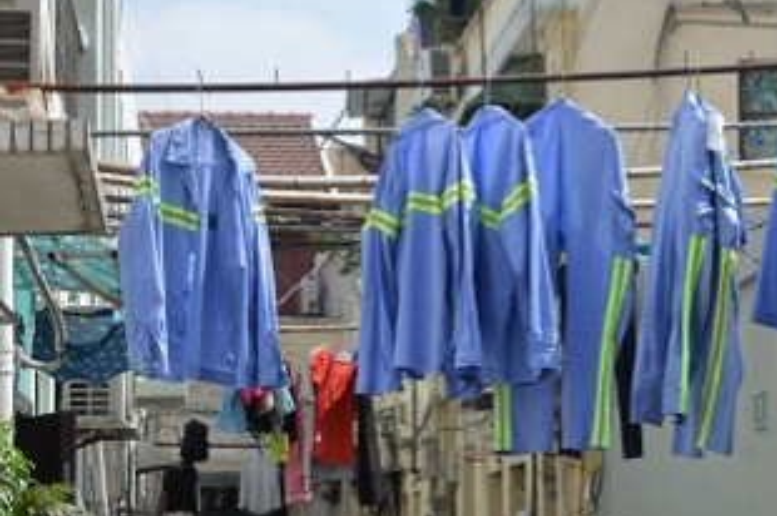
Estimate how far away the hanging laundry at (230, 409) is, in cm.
1454.7
